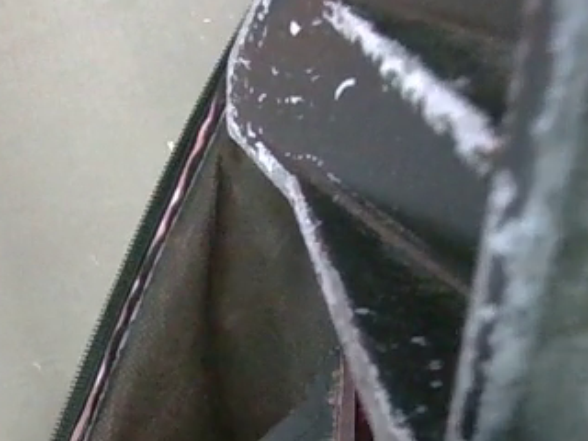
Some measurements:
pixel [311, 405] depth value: 110 mm
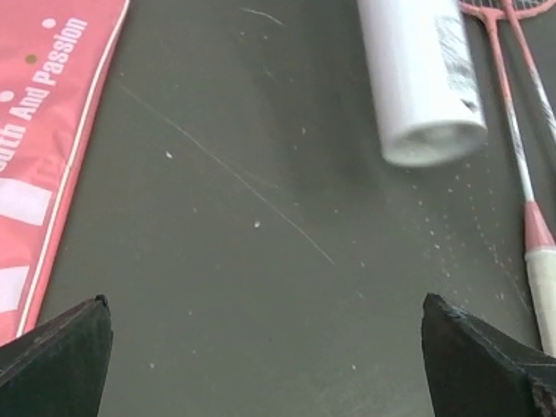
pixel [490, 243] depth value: 459 mm
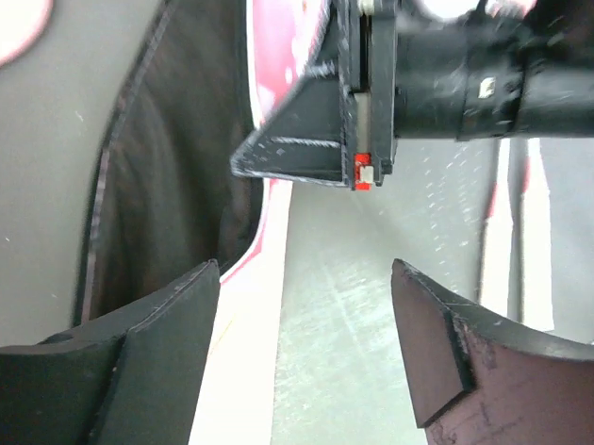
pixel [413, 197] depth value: 422 mm
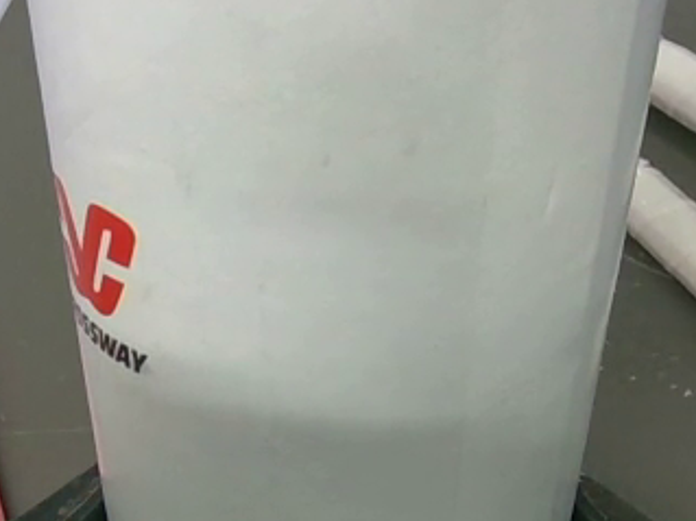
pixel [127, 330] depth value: 82 mm
